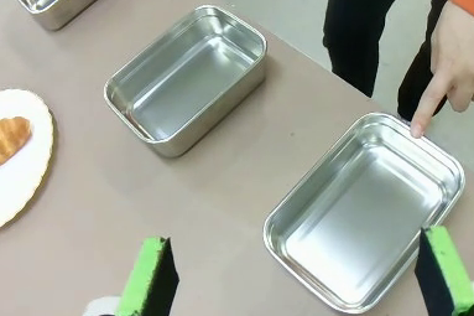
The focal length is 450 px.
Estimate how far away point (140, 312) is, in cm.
11.0
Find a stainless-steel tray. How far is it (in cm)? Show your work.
Pixel: (344, 229)
Edge pixels: (302, 281), (428, 141)
Size in pixels = √((428 - 302)² + (281 - 141)²) = 188 px
True size ≈ 18.6 cm
Depth = focal length · true size / size in pixels = 450 · 18.6 / 188 = 44.5 cm
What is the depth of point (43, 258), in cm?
46.5
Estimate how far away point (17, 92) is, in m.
0.58
